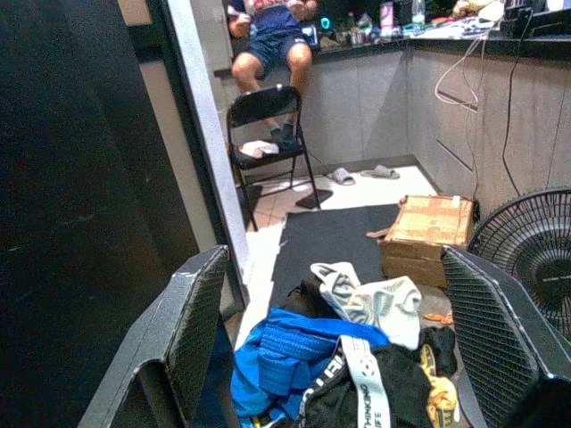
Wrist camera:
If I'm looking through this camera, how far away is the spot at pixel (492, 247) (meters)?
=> About 0.704 m.
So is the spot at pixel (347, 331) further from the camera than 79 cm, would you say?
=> No.
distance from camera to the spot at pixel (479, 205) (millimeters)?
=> About 1397 mm.
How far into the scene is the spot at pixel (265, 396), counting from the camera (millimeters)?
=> About 449 mm.
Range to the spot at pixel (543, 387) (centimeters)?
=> About 6.7 cm.
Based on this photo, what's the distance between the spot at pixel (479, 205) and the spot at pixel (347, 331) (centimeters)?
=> About 114.1 cm.
